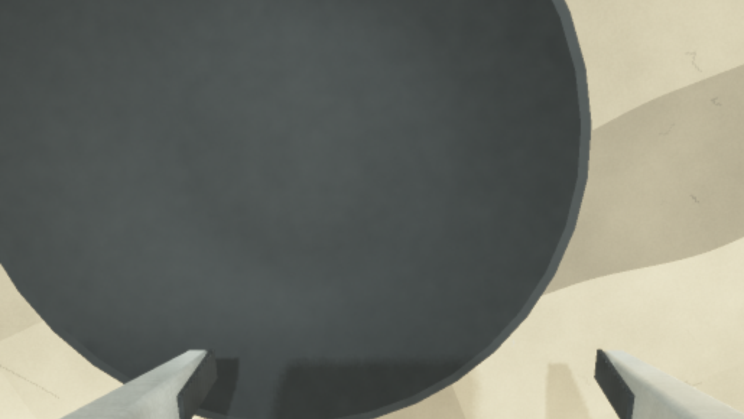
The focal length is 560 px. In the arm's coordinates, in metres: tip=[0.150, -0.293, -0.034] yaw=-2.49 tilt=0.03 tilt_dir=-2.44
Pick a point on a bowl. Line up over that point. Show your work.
Bowl: at (283, 116)
Spot straight below the gripper: (401, 310)
Offset right in the picture ≈ -0.038 m
Offset up in the picture ≈ 0.066 m
Picture right, in the arm's axes = (cos(yaw), sin(yaw)) = (cos(-2.49), sin(-2.49)) = (-0.795, -0.606)
Picture up, in the arm's axes = (-sin(yaw), cos(yaw)) = (0.606, -0.795)
Move = offset right × picture right + offset up × picture up = -0.038 × (-0.795, -0.606) + 0.066 × (0.606, -0.795) = (0.070, -0.029) m
New position = tip + move = (0.150, -0.293) + (0.070, -0.029) = (0.220, -0.322) m
Length of the move = √(0.070² + (-0.029)²) = 0.076 m
Lined up already (within 0.02 m)? 0.076 ≥ 0.02, so no
